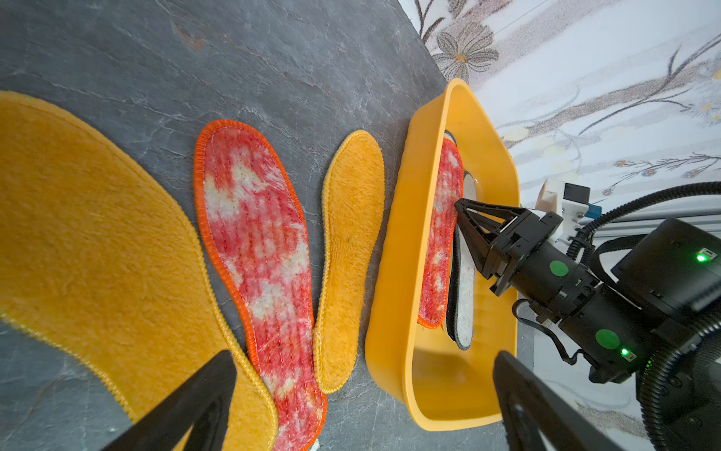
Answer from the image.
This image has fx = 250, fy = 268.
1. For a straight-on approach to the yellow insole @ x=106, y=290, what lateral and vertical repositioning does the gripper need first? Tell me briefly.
13.4 centimetres to the left and 0.0 centimetres up, roughly.
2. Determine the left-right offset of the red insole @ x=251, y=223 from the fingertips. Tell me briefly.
Something like 8.4 centimetres to the left.
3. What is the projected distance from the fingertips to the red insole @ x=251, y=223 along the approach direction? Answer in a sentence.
I'd say 10.1 centimetres.
